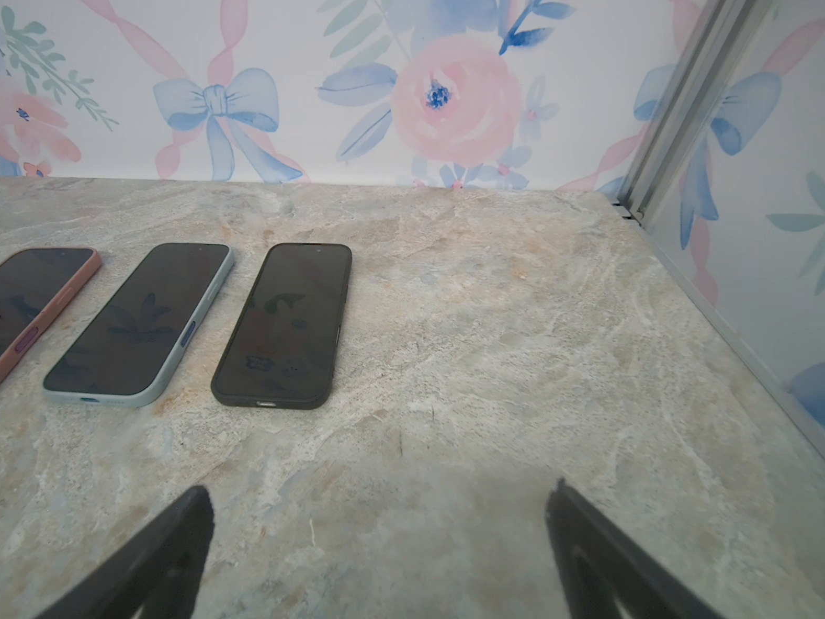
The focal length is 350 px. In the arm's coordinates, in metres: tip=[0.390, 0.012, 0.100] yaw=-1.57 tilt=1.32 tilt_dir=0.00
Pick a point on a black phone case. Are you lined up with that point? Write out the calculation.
Black phone case: pixel (230, 400)
Spot straight below the gripper: (376, 594)
Gap right in the image ≈ -0.088 m
Gap up in the image ≈ 0.089 m
Image right, in the arm's axes = (cos(yaw), sin(yaw)) = (cos(-1.57), sin(-1.57)) = (0.001, -1.000)
Image up, in the arm's axes = (-sin(yaw), cos(yaw)) = (1.000, 0.001)
Move = gap right × image right + gap up × image up = -0.088 × (0.001, -1.000) + 0.089 × (1.000, 0.001) = (0.089, 0.088) m
Target = tip + move = (0.390, 0.012) + (0.089, 0.088) = (0.479, 0.100) m
Length of the move = √(0.089² + 0.088²) = 0.125 m
Lined up (within 0.02 m)? 0.125 ≥ 0.02, so no
